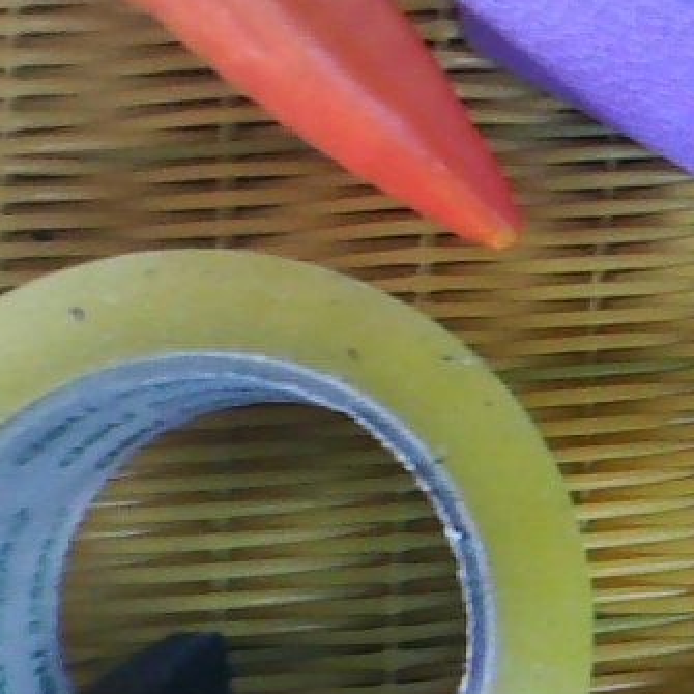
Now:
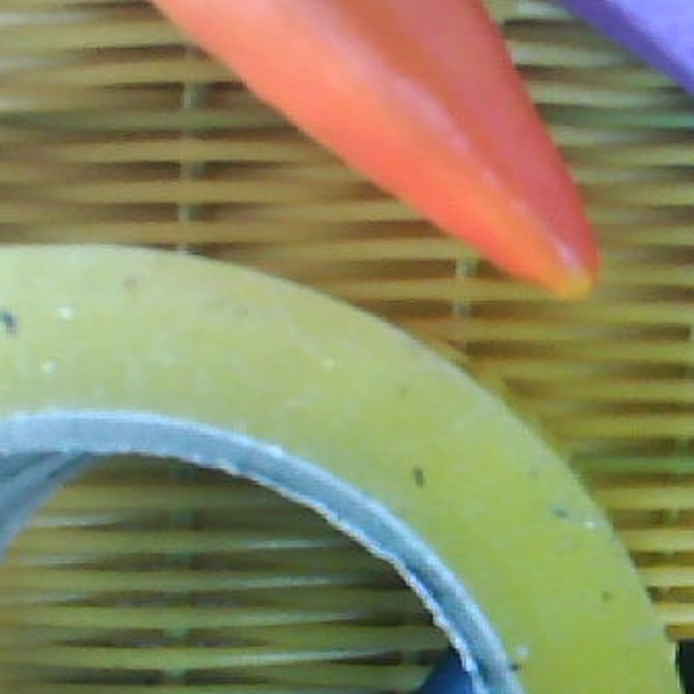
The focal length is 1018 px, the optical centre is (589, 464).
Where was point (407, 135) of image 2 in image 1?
[385, 137]
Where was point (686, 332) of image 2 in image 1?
[589, 276]
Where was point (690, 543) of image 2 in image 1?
[606, 427]
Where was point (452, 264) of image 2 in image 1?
[417, 237]
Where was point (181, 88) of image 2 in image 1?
[218, 127]
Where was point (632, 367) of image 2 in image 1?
[554, 304]
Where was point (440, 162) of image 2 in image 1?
[408, 154]
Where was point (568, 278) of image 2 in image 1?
[501, 233]
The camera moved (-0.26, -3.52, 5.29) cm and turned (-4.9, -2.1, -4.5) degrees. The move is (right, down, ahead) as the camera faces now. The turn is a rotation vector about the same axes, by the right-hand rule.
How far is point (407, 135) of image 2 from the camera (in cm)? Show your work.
Match in image 1: (385, 137)
Lens distortion: small
Without the rotation = (385, 137) rotated by (4.9, 2.1, 4.5) degrees = (448, 26)
Shift in y = 26 - 135 = -109 px
Pixels from centre = 26 - 464 = -438 px
Depth = (focal length × move down - pixels from centre × move ahead) / shift = (1018 × (-3.52) - (-438) × 5.29) / (-109) = (-3583.36 - (-2317.02)) / (-109) = -1266.34 / (-109) = 11.6 cm
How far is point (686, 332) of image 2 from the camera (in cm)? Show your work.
Match in image 1: (589, 276)
Lens distortion: small
Without the rotation = (589, 276) rotated by (4.9, 2.1, 4.5) degrees = (645, 186)
Shift in y = 186 - 332 = -146 px
Pixels from centre = 186 - 464 = -278 px
Depth = (focal length × move down - pixels from centre × move ahead) / shift = (1018 × (-3.52) - (-278) × 5.29) / (-146) = (-3583.36 - (-1470.62)) / (-146) = -2112.74 / (-146) = 14.5 cm
